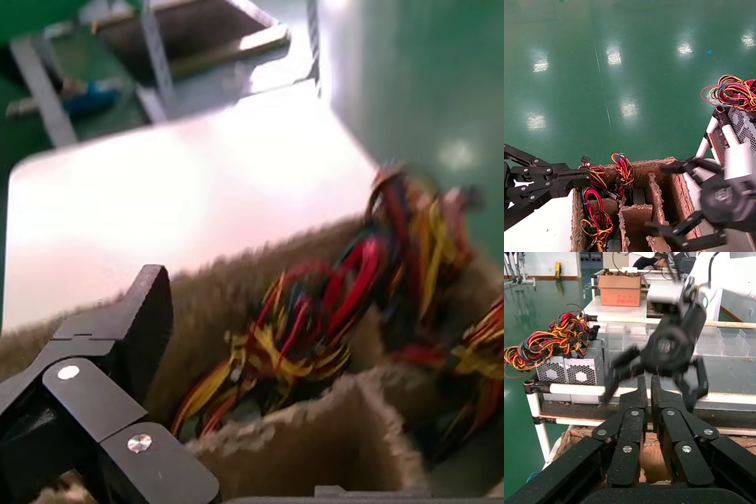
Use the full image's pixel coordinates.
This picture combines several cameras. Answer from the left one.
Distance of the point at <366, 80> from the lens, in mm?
2516 millimeters
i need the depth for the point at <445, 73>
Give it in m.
2.478 meters
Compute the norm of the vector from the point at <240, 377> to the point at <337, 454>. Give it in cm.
8.4 centimeters
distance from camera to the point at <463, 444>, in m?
0.353 meters
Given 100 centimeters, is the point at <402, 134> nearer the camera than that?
No
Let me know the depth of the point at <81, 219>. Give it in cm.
86.4 centimeters
